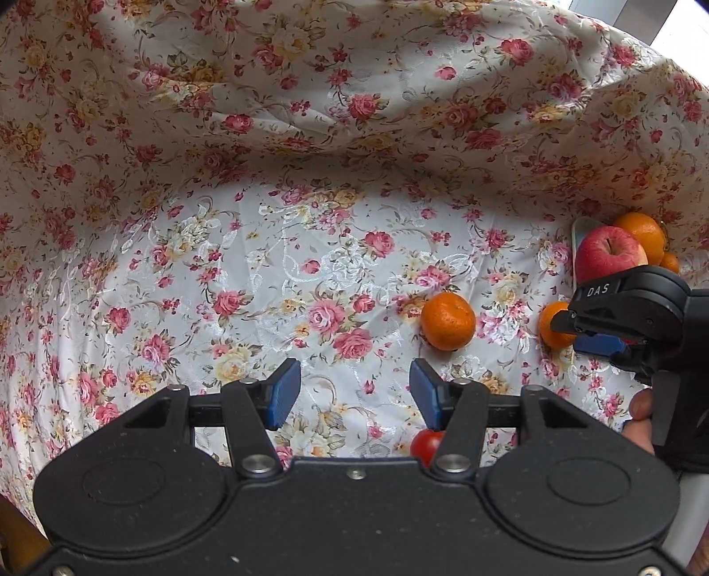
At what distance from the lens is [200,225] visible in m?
0.280

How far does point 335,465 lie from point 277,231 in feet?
0.801

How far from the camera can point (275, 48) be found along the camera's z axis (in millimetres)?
203

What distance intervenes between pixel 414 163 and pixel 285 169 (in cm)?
12.5

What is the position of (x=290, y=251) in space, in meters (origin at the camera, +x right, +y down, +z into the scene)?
(-0.057, -0.031, 0.273)

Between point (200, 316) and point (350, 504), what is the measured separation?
0.238 meters

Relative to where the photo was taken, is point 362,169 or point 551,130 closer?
point 551,130

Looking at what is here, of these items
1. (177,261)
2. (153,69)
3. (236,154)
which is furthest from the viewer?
(236,154)

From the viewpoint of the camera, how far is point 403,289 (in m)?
0.262

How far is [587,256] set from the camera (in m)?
0.235

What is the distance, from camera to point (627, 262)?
0.207 metres

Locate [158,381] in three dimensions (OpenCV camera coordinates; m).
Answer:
(-0.165, 0.077, 0.230)

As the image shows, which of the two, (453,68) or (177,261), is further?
(177,261)

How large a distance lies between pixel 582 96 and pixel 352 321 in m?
0.267

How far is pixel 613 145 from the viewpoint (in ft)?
0.678

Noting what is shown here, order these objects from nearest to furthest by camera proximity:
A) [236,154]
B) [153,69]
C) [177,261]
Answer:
1. [153,69]
2. [177,261]
3. [236,154]

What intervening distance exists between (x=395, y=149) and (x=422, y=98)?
0.070m

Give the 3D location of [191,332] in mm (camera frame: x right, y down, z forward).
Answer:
(-137, 36, 246)

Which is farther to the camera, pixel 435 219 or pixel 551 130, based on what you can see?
pixel 435 219

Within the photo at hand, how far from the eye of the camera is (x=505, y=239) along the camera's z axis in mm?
287

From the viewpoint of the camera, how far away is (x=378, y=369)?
24.5cm

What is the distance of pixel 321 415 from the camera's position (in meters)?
0.232

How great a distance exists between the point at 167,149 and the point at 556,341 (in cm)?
40.9
